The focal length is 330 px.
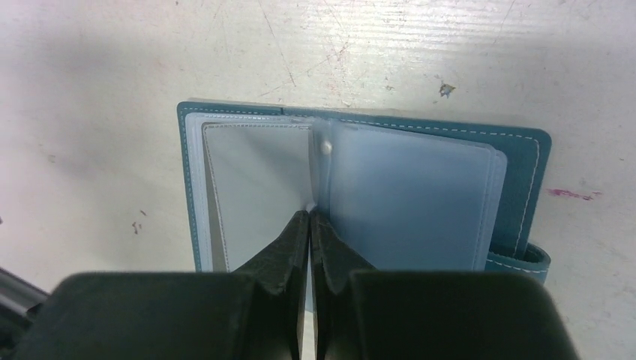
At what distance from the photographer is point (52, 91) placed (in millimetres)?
204

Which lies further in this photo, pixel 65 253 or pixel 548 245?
pixel 65 253

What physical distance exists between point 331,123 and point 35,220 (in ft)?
0.89

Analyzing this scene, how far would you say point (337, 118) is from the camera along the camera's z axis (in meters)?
0.14

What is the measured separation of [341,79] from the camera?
0.13 m

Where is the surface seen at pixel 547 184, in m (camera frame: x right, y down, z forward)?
(0.082, 0.002, 0.114)

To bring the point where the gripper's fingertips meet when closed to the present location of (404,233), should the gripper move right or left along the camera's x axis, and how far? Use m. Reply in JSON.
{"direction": "right", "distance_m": 0.038}

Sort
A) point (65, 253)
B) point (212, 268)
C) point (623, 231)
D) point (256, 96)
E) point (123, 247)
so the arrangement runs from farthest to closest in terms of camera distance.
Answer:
point (65, 253) → point (123, 247) → point (212, 268) → point (256, 96) → point (623, 231)

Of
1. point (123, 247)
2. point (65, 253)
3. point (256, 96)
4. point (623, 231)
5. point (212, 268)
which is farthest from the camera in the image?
point (65, 253)

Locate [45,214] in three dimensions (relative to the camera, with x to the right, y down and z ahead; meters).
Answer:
(-0.211, 0.027, 0.251)

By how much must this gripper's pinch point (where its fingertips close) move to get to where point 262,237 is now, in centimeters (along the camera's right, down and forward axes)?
(-2.3, 1.0, 1.2)

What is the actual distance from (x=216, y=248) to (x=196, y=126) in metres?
0.07

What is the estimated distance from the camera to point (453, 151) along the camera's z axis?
11.4 cm

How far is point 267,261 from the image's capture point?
0.09 metres

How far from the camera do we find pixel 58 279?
274 mm

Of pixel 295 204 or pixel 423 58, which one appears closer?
pixel 423 58

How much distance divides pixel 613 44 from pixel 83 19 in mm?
234

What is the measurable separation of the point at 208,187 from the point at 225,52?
0.07 meters

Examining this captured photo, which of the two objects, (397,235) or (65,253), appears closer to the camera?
(397,235)

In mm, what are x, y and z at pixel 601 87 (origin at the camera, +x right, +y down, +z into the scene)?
(89, -29, 100)

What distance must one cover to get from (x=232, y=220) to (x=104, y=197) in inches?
4.34

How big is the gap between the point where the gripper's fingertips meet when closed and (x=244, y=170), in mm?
37

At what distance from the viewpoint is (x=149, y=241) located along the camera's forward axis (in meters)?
0.21

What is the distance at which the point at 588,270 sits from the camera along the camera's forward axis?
11.7 centimetres

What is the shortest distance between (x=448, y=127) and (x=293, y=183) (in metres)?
0.07

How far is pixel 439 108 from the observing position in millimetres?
120

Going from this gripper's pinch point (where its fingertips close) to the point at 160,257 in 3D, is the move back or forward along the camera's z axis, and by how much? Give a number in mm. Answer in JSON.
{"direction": "forward", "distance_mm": 61}
